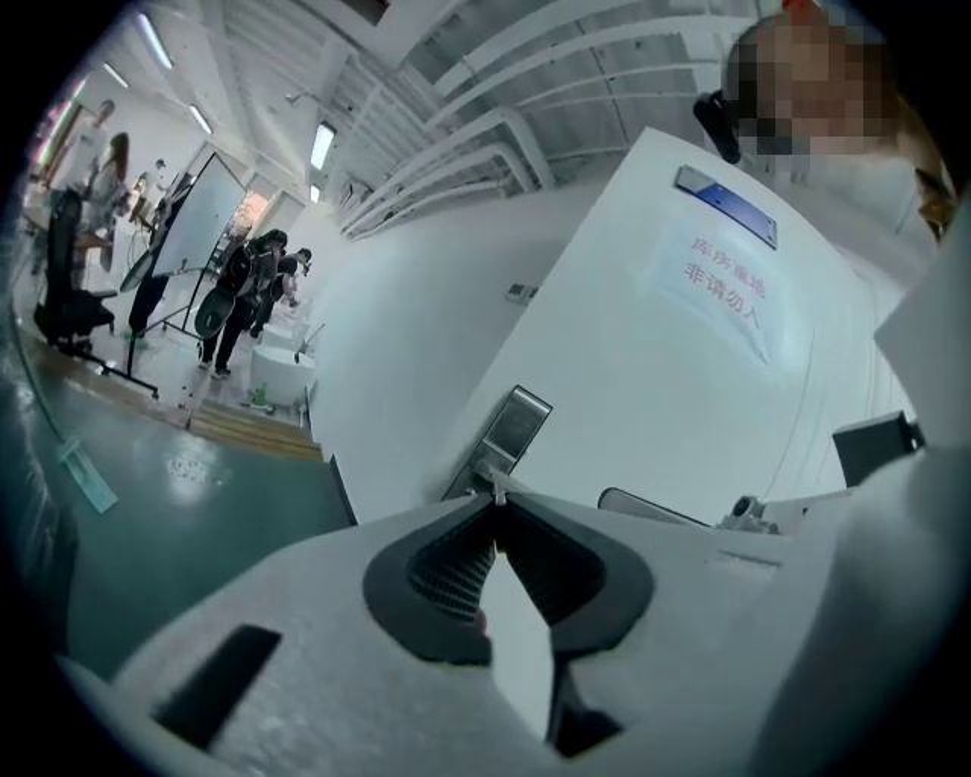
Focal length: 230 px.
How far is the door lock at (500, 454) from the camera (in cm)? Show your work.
Real size ~ 7.0 cm
Endpoints: (478, 440), (515, 464)
Apparent size = sqrt((515 - 478)**2 + (464 - 440)**2) = 44 px
Depth = focal length * real size / apparent size = 230 * 7.0 / 44 = 36.6 cm
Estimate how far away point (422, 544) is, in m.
0.064
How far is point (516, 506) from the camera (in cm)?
9.4
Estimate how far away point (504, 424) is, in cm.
36.1
